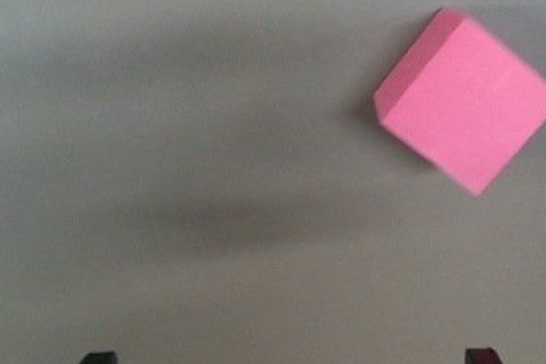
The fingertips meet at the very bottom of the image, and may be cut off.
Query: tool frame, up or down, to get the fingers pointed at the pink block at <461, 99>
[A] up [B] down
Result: A
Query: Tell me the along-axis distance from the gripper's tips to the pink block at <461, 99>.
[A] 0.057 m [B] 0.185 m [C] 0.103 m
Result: C
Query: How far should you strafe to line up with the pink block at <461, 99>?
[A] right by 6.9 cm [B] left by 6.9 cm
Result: A
